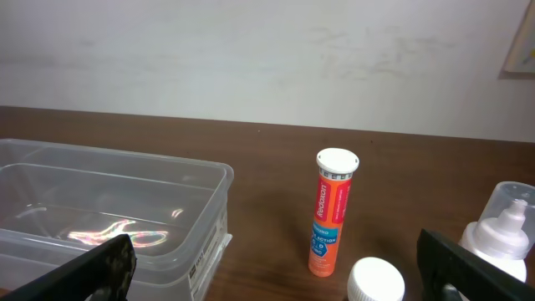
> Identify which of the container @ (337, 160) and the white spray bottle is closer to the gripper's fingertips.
The container.
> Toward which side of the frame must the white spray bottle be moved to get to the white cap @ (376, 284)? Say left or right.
Left.
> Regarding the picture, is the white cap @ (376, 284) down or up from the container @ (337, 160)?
Down.
